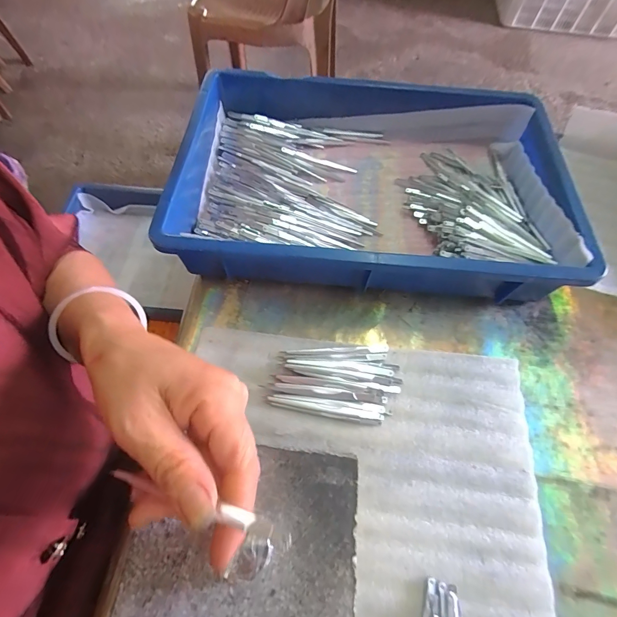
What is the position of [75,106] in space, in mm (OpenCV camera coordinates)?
(-975, -846, 1453)

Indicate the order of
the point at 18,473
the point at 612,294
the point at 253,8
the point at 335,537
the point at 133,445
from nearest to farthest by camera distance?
the point at 133,445 < the point at 18,473 < the point at 335,537 < the point at 612,294 < the point at 253,8

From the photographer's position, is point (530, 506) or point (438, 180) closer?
point (530, 506)

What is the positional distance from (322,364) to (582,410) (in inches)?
10.06

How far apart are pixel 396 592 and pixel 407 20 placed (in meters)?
2.212

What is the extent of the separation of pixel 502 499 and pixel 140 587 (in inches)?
11.12

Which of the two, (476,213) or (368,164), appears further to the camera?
(368,164)

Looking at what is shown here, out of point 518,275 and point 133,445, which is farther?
point 518,275

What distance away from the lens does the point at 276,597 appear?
21.9cm

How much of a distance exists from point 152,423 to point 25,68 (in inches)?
85.98

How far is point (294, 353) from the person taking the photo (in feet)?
1.156

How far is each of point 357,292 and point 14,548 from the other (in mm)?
325

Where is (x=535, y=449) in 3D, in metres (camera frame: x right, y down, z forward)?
(0.208, 0.129, 0.322)

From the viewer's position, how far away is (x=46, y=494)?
0.648ft

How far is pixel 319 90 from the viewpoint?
0.461m

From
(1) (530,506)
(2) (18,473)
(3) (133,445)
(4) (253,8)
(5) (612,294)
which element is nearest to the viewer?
(3) (133,445)

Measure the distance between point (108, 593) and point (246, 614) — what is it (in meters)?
0.126

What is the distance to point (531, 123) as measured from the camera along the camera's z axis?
44.1 centimetres

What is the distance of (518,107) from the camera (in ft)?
1.488

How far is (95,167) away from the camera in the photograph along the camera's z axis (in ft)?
4.226

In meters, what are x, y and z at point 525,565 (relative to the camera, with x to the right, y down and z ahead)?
(0.170, 0.202, 0.275)

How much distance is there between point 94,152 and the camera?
127.7cm

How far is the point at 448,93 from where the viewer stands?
450mm
